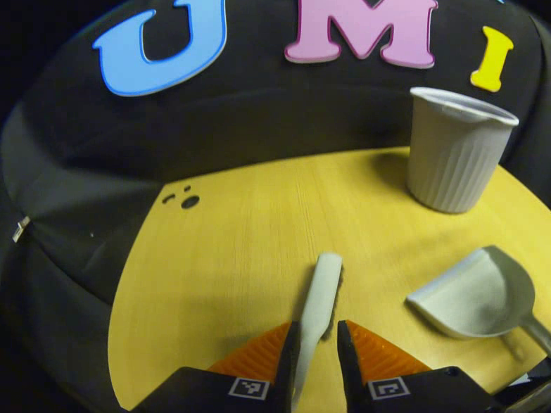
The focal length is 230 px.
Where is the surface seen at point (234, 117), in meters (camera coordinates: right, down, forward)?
(-0.094, -0.217, 0.446)

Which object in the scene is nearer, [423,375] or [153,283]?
[423,375]

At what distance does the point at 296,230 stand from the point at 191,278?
208mm

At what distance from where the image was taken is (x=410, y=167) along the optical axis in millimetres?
383

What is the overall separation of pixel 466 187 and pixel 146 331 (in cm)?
61.6

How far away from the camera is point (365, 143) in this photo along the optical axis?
53.1cm

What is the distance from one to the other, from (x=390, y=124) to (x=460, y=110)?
11.29 inches

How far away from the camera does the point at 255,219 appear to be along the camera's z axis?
1.432 ft

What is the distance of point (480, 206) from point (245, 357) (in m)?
0.530

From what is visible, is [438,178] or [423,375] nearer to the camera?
[423,375]

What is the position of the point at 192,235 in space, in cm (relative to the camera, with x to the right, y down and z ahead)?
(-16.9, 6.2, 42.9)

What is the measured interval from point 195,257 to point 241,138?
30.7cm

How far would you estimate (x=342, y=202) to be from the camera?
0.427 metres

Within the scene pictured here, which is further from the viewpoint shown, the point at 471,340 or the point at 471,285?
the point at 471,285

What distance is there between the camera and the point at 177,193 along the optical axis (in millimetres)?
561

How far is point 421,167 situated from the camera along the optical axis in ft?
1.136

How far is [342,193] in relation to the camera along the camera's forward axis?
451 mm

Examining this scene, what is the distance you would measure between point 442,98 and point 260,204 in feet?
1.560

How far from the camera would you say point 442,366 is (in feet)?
0.489

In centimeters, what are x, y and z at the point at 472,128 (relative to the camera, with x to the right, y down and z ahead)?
(28.0, -14.4, 21.9)

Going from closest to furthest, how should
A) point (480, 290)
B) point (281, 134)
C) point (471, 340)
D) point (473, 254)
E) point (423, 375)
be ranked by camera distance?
point (423, 375) < point (471, 340) < point (480, 290) < point (473, 254) < point (281, 134)

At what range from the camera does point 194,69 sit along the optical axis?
35.0 centimetres

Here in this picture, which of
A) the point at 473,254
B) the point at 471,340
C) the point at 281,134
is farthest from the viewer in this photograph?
the point at 281,134
